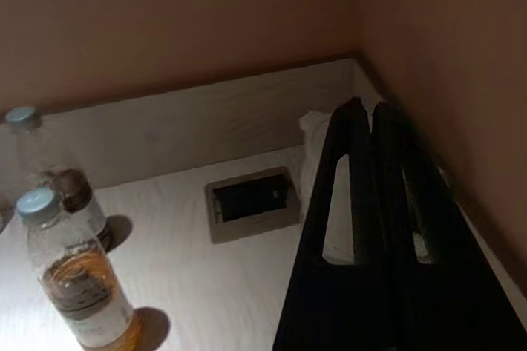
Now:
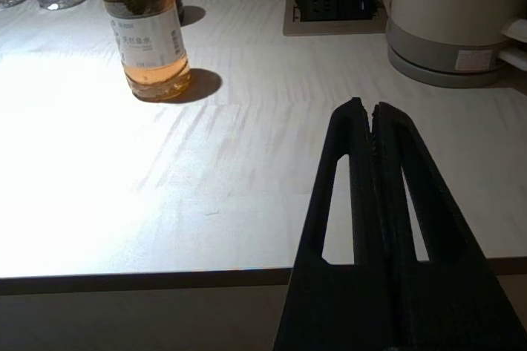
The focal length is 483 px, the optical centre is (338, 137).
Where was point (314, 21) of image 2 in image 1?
[235, 219]
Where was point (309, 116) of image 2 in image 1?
[255, 349]
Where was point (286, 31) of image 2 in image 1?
[213, 237]
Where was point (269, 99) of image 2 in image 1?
[216, 335]
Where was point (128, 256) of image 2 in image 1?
out of view
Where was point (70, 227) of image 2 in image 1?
out of view
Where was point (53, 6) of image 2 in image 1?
out of view
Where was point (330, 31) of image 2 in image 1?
[253, 230]
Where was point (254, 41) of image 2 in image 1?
[187, 257]
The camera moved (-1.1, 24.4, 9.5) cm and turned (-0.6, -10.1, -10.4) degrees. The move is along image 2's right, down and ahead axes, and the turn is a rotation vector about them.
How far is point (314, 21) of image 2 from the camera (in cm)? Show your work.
In image 1: (235, 219)
Lens distortion: small
Corrected for the turn = (235, 219) rotated by (0.6, 10.1, 10.4) degrees = (309, 200)
Disparity in y = 200 - 21 = 179 px
Pixels from centre = 200 - 137 = 63 px
Depth = (focal length * move down - pixels from centre * move ahead) / disparity = (483 * 24.4 - 63 * 9.5) / 179 = (11785.2 - 598.5) / 179 = 11186.7 / 179 = 62.5 cm
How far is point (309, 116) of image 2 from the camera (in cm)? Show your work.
In image 1: (255, 349)
Lens distortion: small
Corrected for the turn = (255, 349) rotated by (0.6, 10.1, 10.4) degrees = (305, 328)
Disparity in y = 328 - 116 = 212 px
Pixels from centre = 328 - 137 = 191 px
Depth = (focal length * move down - pixels from centre * move ahead) / disparity = (483 * 24.4 - 191 * 9.5) / 212 = (11785.2 - 1814.5) / 212 = 9970.7 / 212 = 47.0 cm
